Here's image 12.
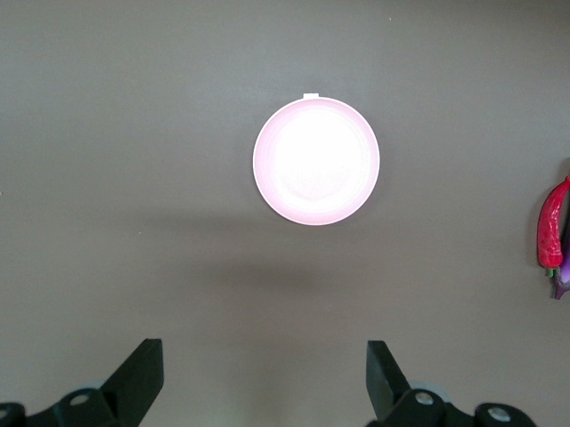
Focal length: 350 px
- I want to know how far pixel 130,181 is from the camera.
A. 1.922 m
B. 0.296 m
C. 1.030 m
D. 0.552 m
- D
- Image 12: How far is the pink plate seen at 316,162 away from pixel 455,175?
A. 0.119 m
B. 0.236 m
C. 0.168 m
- B
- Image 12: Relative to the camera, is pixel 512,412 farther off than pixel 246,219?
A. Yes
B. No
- B
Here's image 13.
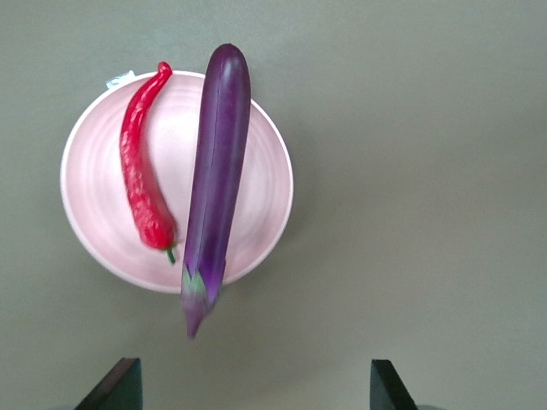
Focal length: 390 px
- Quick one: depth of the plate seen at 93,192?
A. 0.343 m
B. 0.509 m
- A
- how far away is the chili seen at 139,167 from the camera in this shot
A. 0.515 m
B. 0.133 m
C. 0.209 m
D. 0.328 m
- D
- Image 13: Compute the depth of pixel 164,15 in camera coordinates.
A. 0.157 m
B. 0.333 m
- B
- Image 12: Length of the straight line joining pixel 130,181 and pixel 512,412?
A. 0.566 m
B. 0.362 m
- A
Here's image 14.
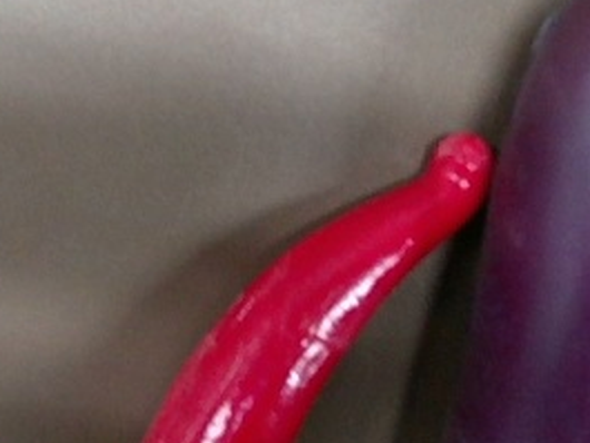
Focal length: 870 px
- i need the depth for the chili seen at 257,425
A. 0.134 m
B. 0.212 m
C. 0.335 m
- A
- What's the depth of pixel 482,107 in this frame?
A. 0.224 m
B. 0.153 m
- B
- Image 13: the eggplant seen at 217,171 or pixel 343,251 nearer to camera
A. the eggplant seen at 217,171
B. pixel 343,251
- A
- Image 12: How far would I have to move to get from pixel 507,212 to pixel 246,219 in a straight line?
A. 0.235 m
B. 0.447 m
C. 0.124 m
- B
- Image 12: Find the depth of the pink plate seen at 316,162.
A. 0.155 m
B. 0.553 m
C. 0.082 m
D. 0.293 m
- B
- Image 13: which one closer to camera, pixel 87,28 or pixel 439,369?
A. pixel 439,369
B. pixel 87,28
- B
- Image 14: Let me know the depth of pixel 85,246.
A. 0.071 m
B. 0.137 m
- B
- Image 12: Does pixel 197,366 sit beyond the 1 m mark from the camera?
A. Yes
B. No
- B
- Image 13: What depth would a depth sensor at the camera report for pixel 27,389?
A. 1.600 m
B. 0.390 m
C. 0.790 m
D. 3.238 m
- B
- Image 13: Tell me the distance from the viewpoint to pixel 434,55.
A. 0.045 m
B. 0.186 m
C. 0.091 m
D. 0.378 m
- D
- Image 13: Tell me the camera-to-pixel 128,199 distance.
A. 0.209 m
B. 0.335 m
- B
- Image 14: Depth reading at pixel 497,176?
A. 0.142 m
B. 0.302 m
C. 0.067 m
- A
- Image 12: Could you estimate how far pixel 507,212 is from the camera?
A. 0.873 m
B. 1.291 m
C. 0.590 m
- C
